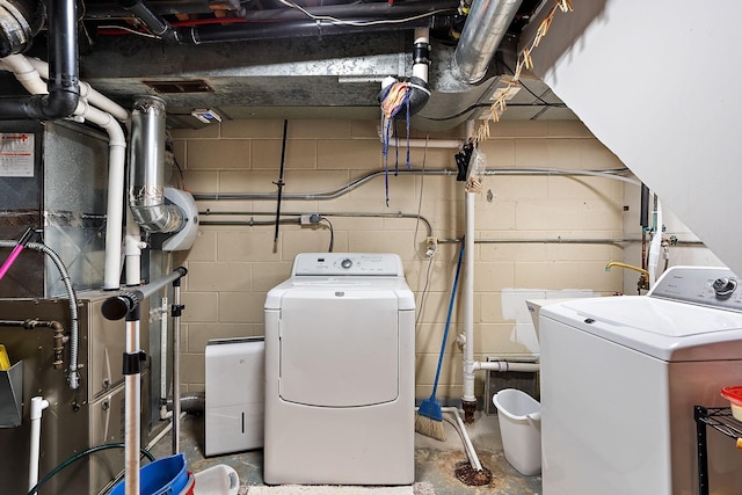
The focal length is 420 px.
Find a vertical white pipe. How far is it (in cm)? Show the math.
Pixel: (468, 300)
Opposite edges: (468, 191), (468, 400)
Size in the image = 400 - 191 = 209 px
True size ≈ 131.4 cm
Distance = focal length · true size / size in the image = 420 · 131.4 / 209 = 264.1 cm
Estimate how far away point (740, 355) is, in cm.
129.1
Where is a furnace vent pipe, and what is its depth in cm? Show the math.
Pixel: (150, 168)
Opposite edges: (143, 96), (155, 231)
Size in the image = √((155 - 143)² + (231 - 96)²) = 136 px
True size ≈ 70.6 cm
Distance = focal length · true size / size in the image = 420 · 70.6 / 136 = 218.0 cm
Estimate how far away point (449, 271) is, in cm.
280.3
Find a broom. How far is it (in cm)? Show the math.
Pixel: (431, 405)
Opposite edges: (427, 435), (462, 240)
Size in the image = √((462 - 427)² + (435 - 240)²) = 198 px
True size ≈ 118.6 cm
Distance = focal length · true size / size in the image = 420 · 118.6 / 198 = 251.6 cm
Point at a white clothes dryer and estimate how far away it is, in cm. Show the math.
Pixel: (340, 371)
Opposite edges: (335, 482), (344, 253)
Size in the image = √((344 - 335)² + (482 - 253)²) = 229 px
True size ≈ 109.8 cm
Distance = focal length · true size / size in the image = 420 · 109.8 / 229 = 201.4 cm
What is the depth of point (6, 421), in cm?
183.7
